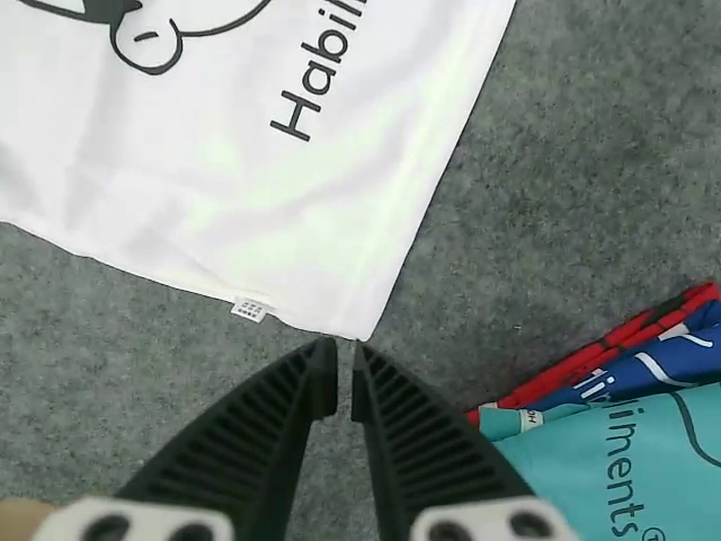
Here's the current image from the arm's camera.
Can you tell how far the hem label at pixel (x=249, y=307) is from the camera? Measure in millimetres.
approximately 246 millimeters
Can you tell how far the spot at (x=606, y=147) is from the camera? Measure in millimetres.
approximately 248 millimeters
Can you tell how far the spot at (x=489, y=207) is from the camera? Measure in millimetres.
approximately 248 millimeters
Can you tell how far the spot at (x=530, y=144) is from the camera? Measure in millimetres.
approximately 243 millimeters
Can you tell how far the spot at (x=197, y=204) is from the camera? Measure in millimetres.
approximately 232 millimeters
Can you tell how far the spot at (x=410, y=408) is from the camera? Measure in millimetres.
approximately 106 millimeters
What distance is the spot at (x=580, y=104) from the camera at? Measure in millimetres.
approximately 241 millimeters
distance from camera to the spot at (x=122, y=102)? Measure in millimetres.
approximately 218 millimeters
